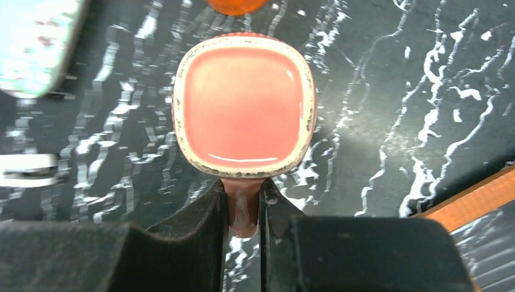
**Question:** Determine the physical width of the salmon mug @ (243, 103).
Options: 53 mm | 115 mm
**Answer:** 53 mm

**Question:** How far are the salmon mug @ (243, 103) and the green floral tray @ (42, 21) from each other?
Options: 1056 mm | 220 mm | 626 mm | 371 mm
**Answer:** 371 mm

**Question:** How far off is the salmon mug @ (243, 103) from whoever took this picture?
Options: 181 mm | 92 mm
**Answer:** 92 mm

